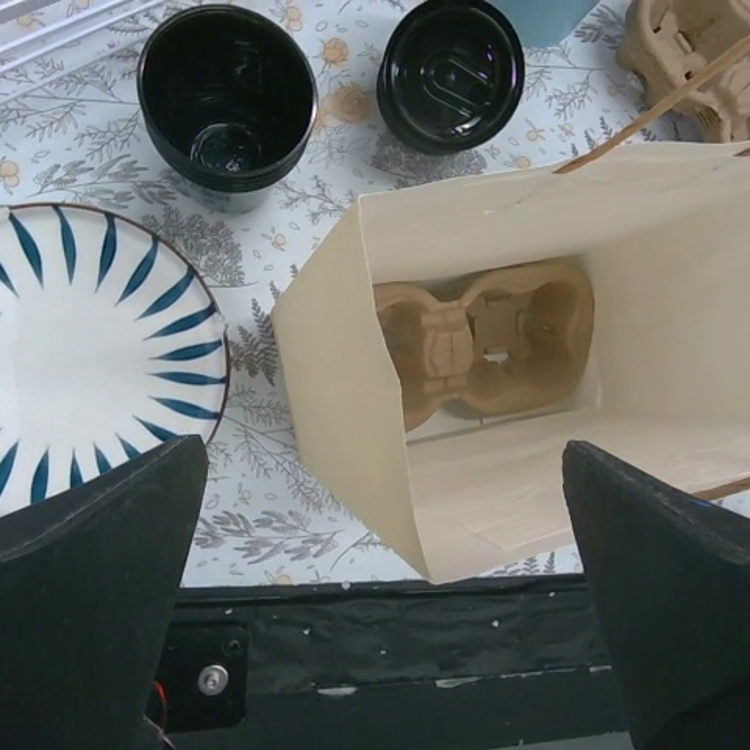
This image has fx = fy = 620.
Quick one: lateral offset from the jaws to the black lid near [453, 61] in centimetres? 4.2 cm right
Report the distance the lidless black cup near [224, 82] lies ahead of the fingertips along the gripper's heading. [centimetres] Around 27.4 cm
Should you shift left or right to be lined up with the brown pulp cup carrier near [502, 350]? Right
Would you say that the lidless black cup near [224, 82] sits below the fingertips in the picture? Nope
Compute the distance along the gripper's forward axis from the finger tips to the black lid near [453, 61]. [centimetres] Around 32.6 cm
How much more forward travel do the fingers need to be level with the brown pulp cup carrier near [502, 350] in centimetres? Around 23.1 cm
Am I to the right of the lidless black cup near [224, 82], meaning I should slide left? Yep
